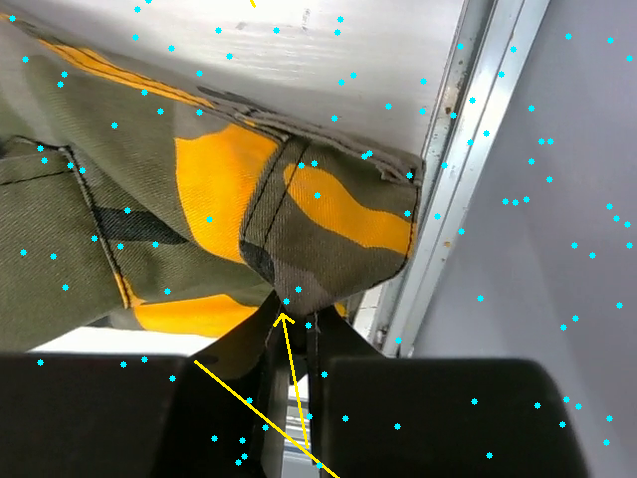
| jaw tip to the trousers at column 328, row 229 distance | 3.0 centimetres |
